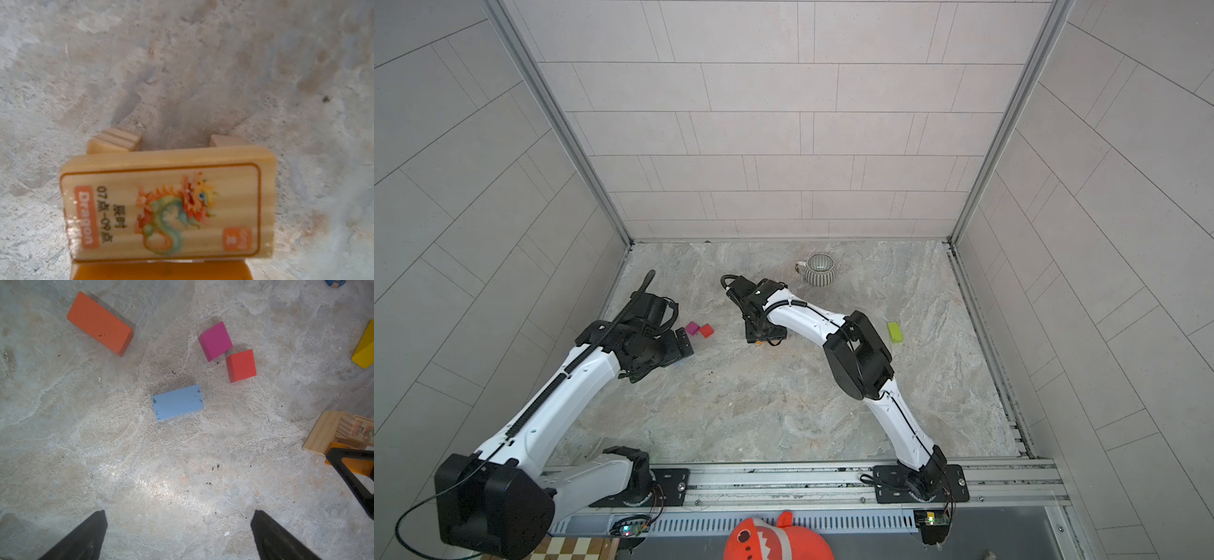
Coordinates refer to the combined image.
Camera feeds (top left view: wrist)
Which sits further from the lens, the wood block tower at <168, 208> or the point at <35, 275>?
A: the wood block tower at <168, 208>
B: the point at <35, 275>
B
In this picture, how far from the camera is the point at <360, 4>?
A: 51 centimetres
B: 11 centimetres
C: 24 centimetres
B
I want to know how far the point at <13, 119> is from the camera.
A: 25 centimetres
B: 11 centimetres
B
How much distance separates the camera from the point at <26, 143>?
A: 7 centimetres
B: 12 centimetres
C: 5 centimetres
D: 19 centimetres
B
